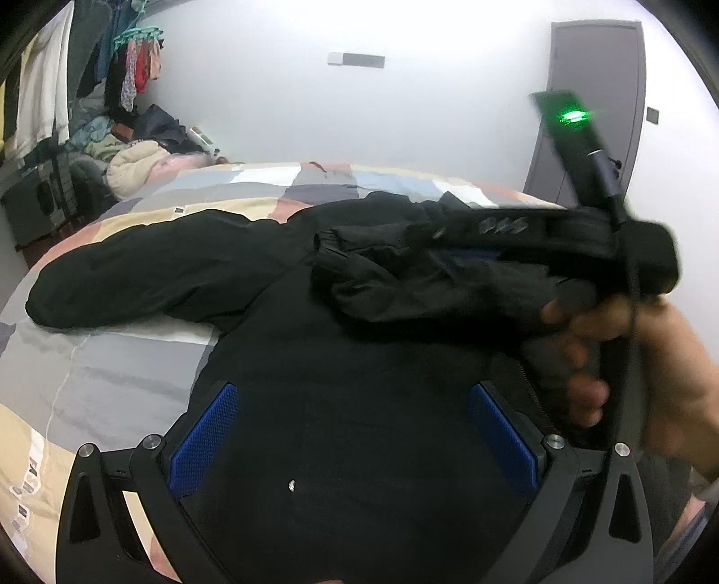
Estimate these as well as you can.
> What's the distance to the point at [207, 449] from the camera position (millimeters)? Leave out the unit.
76
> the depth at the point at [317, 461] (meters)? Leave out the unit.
0.156
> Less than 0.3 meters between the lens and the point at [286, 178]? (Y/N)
N.
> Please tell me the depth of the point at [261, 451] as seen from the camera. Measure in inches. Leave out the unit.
6.2
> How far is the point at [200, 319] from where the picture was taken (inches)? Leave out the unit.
9.9
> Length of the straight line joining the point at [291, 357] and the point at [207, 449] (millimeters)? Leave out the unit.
148
